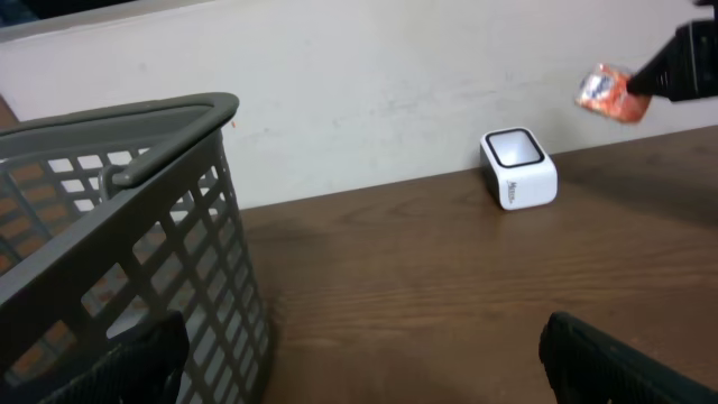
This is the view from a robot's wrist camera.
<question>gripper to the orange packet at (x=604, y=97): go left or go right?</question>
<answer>In this image, the orange packet at (x=604, y=97) sits on the gripper's right.</answer>
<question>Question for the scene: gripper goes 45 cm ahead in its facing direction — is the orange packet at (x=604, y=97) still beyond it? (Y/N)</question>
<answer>N.</answer>
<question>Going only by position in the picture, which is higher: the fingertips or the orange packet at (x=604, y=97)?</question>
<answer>In the picture, the orange packet at (x=604, y=97) appears higher than the fingertips.</answer>
